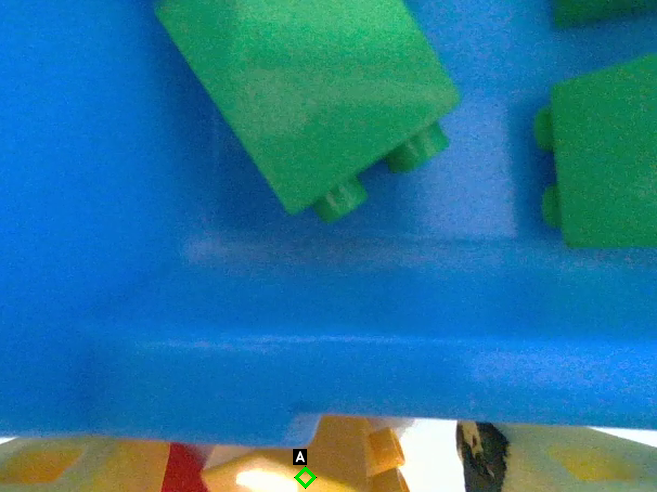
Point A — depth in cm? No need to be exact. 8cm
